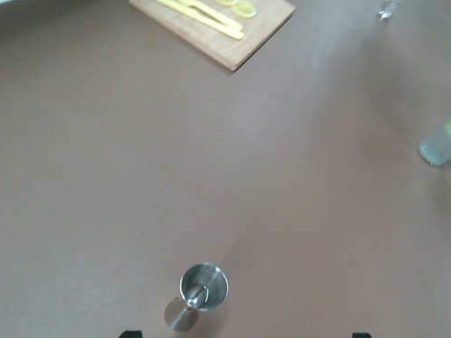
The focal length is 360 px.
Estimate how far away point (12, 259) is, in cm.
39.0
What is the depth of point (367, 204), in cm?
66.6
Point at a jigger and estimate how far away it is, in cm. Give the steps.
Location: (204, 283)
Edges: (180, 283), (207, 309)
Span in the image = √((207 - 180)² + (309 - 283)²) = 37 px
Real span ≈ 3.7 cm
Distance = focal length · real span / span in the image = 360 · 3.7 / 37 = 36.0 cm
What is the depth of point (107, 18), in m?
0.628
